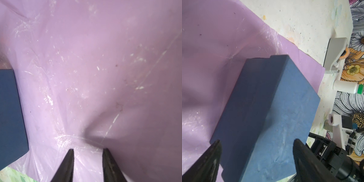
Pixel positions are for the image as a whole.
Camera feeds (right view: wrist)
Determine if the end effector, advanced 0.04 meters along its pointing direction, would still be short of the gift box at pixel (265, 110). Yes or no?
No

